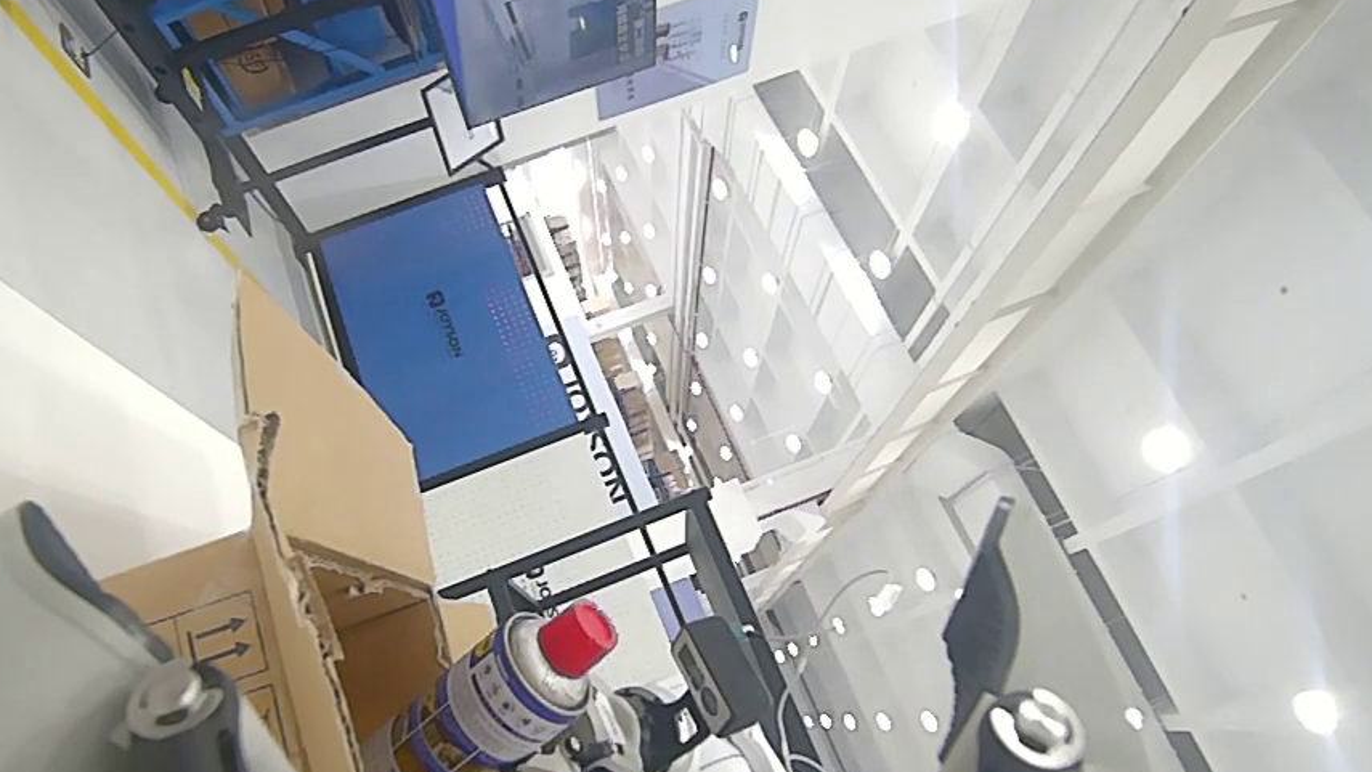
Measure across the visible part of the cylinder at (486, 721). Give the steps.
Real size ≈ 5.9 cm
Opposite edges: (446, 669), (517, 761)
Apparent size = √((517 - 446)² + (761 - 669)²) = 116 px
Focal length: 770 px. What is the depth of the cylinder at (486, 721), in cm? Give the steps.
Distance from the camera = focal length · real size / apparent size = 770 · 5.9 / 116 = 39.2 cm
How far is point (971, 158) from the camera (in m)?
4.933
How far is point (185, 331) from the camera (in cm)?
227.8
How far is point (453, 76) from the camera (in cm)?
291.4
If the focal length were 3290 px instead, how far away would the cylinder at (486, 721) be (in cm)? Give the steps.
Distance from the camera = focal length · real size / apparent size = 3290 · 5.9 / 116 = 167.3 cm
